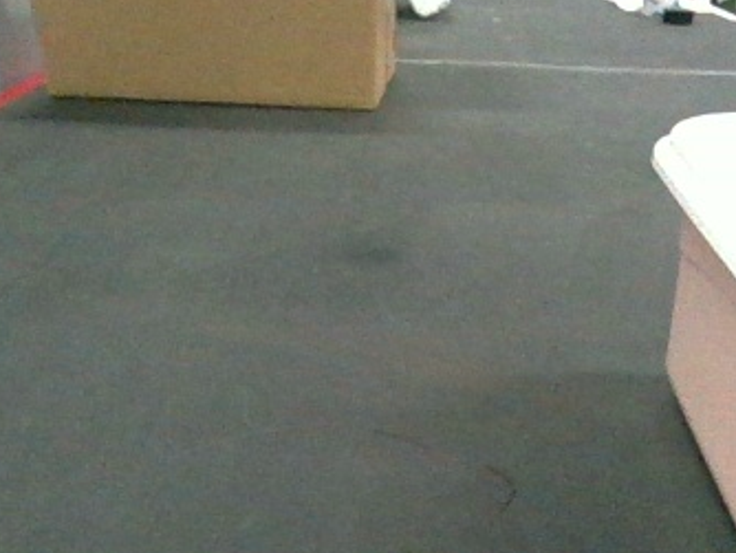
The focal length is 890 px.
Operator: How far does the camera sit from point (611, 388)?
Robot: approximately 0.554 metres
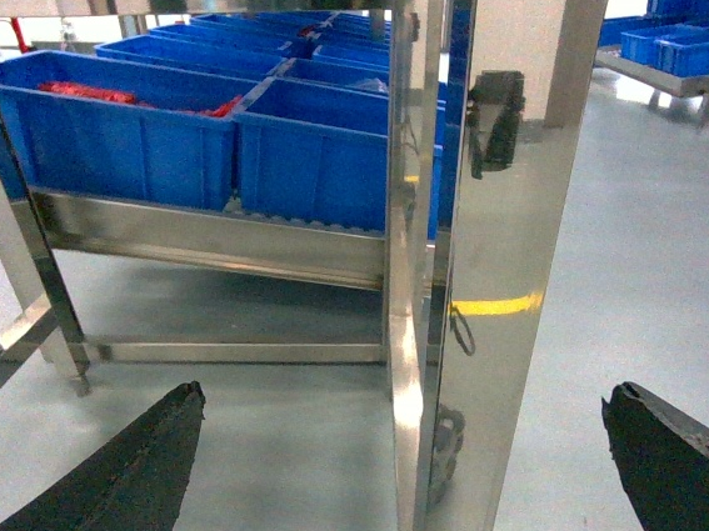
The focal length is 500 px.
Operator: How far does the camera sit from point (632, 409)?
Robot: approximately 0.088 metres
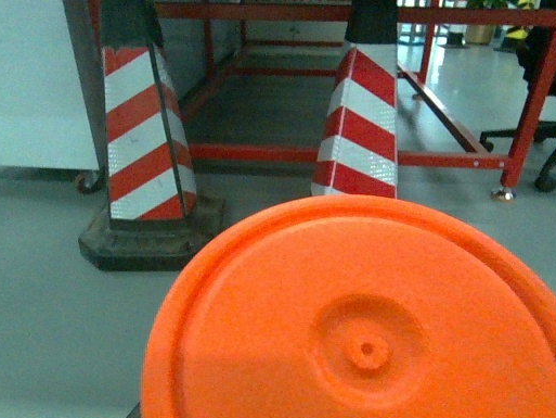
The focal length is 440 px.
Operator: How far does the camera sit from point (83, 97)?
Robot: approximately 1.279 metres
